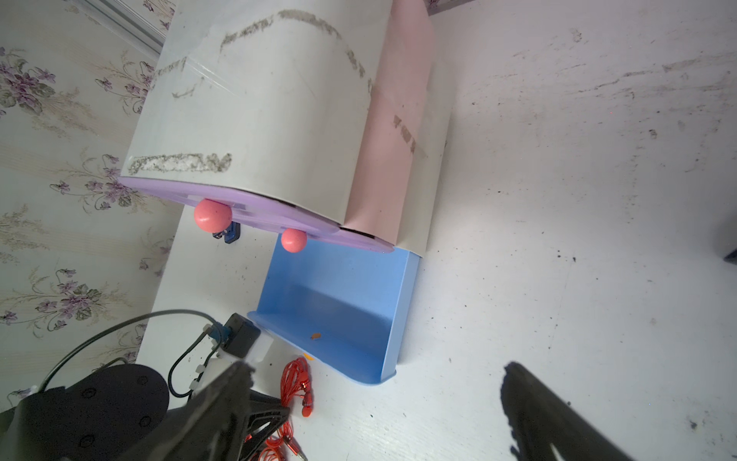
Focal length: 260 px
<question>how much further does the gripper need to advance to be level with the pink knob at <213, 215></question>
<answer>9.8 cm</answer>
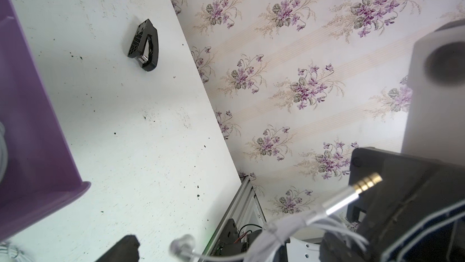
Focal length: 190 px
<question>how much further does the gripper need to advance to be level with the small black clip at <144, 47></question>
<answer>34.3 cm</answer>
